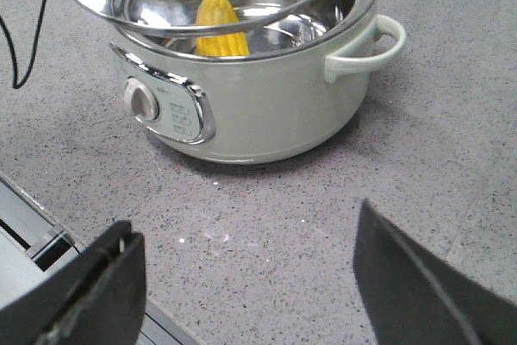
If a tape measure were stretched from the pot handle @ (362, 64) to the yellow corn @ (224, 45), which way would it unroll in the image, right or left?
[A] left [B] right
A
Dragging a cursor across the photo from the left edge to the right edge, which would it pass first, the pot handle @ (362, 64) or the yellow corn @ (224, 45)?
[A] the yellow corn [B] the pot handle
A
